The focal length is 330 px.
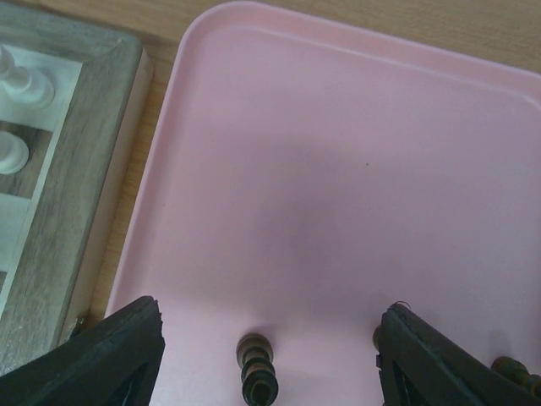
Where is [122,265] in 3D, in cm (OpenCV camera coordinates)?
(-6.6, 2.8, 14.7)

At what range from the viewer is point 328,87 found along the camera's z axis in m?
0.180

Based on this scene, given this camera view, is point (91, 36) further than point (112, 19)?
No

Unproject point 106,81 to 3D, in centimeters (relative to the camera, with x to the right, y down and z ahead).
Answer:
(-7.4, -5.4, 14.8)

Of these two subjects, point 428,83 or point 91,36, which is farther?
point 428,83

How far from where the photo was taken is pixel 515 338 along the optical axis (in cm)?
17.1

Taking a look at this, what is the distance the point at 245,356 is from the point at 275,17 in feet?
0.556

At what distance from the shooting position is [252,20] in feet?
0.580

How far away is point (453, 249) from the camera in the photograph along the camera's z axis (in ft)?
0.573

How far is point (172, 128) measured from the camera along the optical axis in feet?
0.544

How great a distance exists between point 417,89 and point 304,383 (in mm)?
167

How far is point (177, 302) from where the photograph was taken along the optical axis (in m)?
0.158

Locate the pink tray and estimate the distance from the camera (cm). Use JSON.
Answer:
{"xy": [338, 127], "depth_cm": 17.8}

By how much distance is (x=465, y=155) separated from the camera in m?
0.183

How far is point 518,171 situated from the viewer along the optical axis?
18.5 centimetres

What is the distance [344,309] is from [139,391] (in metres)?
0.110

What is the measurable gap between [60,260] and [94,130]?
5.7cm
